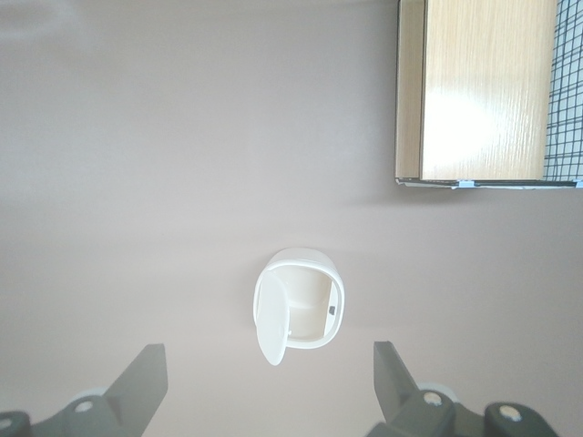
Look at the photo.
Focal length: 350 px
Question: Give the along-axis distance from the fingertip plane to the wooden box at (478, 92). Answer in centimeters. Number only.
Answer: 32.3

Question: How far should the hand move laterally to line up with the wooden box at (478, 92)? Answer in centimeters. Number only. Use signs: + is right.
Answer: 24.5

